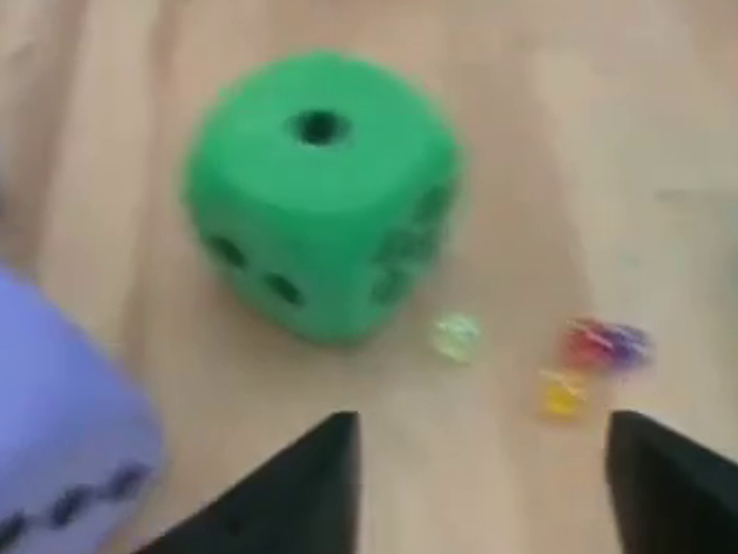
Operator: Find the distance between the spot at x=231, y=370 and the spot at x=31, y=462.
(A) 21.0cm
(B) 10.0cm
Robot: B
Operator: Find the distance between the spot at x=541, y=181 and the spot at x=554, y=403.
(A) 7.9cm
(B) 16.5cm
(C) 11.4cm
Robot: C
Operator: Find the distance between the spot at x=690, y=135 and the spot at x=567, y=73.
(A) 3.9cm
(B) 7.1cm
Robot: B
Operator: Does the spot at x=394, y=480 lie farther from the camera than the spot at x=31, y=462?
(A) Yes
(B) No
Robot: A
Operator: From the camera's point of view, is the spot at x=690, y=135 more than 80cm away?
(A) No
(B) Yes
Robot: A
